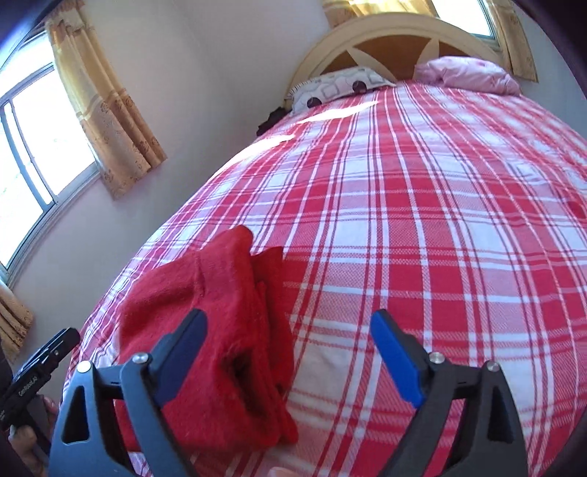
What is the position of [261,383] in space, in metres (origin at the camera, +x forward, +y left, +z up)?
(0.131, 0.017, -0.089)

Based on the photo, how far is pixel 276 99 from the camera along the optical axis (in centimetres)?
158.4

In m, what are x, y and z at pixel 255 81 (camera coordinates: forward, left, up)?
(1.507, 0.270, 1.448)

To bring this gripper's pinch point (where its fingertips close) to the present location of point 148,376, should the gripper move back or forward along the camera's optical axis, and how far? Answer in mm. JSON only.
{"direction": "back", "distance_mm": 70}

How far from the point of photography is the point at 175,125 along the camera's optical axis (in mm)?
1271

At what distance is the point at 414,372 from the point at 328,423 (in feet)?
0.342

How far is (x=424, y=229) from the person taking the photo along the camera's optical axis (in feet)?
0.712

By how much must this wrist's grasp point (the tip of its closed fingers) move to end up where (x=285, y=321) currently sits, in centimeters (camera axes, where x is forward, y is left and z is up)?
(6.7, 0.2, -2.7)

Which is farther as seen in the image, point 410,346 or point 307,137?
point 307,137

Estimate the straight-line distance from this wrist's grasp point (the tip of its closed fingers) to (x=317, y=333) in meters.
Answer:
0.073

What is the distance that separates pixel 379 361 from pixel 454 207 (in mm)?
209

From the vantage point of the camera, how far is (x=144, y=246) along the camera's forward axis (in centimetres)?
51.7

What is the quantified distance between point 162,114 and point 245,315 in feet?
5.330

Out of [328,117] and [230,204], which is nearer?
[230,204]

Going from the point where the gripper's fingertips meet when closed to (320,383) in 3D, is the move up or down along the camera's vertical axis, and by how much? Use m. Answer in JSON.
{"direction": "down", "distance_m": 0.067}

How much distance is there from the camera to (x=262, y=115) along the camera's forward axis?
174.5 centimetres

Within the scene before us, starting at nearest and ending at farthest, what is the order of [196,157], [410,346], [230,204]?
[410,346]
[230,204]
[196,157]

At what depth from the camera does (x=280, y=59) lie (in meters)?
1.302

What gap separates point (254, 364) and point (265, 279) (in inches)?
4.10

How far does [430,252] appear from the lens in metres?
0.195

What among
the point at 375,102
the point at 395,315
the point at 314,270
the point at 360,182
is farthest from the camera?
the point at 375,102

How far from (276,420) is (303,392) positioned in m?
0.037

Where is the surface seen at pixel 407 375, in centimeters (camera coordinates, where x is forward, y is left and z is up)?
(6.5, -4.5, -4.6)

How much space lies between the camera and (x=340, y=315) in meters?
0.192

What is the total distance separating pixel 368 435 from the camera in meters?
0.106

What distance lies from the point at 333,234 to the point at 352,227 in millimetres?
25

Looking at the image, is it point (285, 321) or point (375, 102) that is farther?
point (375, 102)
